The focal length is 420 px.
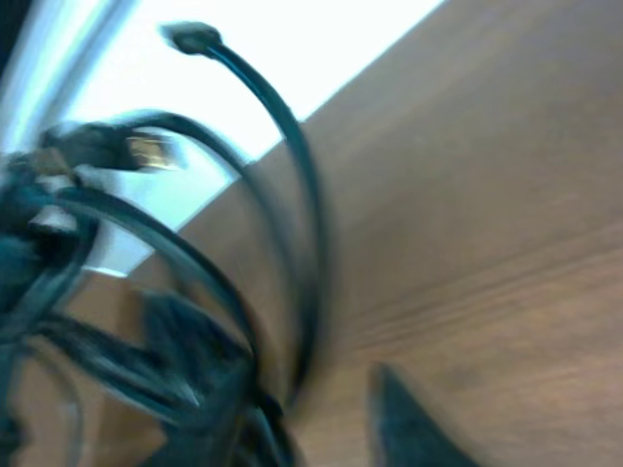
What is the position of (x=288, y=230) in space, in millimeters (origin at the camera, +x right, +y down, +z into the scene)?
(-34, -5, 648)

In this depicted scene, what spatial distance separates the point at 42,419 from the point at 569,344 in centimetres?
99.0

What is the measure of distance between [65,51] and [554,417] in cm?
71.7

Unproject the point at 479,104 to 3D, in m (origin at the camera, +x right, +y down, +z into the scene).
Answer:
(0.186, -0.142, 0.461)

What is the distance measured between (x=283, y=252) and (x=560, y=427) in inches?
16.38

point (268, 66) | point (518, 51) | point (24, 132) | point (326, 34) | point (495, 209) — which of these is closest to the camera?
point (495, 209)

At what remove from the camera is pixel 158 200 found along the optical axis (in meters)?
0.88

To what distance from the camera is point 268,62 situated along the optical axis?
626mm

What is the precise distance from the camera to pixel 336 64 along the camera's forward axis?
2.087 ft

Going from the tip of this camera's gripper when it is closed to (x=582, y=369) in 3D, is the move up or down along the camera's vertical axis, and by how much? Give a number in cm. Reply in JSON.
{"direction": "down", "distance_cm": 6.7}

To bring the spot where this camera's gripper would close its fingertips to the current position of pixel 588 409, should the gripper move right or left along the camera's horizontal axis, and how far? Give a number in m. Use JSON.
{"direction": "right", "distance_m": 0.200}

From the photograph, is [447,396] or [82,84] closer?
[447,396]

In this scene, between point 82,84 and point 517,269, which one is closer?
point 517,269

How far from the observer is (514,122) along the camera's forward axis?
16.57 inches

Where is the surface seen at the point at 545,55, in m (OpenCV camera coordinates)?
(0.237, -0.181, 0.420)

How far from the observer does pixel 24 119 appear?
68.5 cm

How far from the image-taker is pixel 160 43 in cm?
58.9

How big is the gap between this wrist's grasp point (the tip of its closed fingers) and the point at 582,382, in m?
0.30

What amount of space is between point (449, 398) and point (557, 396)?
0.299 feet

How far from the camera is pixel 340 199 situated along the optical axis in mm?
581

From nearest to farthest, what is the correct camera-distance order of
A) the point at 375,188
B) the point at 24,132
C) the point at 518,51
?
the point at 518,51 < the point at 375,188 < the point at 24,132

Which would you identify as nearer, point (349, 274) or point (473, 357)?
point (473, 357)

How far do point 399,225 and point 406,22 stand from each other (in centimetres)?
30.4

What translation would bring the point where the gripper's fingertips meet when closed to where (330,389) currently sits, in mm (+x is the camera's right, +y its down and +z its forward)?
(21, 145, 389)

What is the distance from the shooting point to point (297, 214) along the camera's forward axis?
2.114 feet

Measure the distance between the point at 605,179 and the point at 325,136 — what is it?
0.40 metres

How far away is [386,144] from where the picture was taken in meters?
0.55
